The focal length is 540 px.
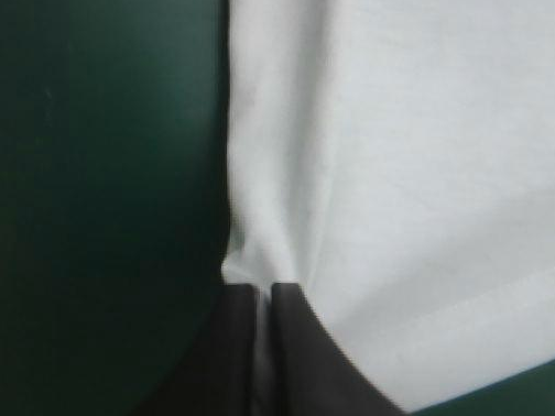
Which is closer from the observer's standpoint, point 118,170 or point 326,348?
point 326,348

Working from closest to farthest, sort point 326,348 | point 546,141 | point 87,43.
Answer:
point 326,348
point 87,43
point 546,141

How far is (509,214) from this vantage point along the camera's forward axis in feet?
0.634

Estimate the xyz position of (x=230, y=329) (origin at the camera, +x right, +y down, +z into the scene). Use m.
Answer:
(-0.008, 0.021, 0.095)

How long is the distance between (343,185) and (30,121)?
94 mm

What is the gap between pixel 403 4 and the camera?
16.7 cm

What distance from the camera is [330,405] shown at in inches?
2.91

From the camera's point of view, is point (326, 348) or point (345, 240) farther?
point (345, 240)

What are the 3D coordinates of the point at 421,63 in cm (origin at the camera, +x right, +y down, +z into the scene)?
(4.6, -4.6, 17.3)

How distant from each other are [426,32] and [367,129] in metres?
0.036

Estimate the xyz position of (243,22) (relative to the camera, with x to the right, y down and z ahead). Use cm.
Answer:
(-1.0, -5.4, 15.6)

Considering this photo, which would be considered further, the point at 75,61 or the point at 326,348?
the point at 75,61

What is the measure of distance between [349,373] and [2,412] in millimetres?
132

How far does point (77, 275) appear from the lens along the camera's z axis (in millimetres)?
163

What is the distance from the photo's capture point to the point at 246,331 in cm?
9.5

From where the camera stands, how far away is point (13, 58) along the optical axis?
0.145m

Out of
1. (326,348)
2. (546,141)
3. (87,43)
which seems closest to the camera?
(326,348)

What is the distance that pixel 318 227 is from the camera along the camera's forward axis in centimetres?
16.7

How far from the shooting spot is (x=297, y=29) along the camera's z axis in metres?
0.158

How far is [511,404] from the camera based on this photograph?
21.8 cm

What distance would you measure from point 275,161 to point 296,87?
0.023 meters

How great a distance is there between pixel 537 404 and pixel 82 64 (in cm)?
20.7

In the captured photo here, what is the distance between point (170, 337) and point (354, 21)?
0.114 metres
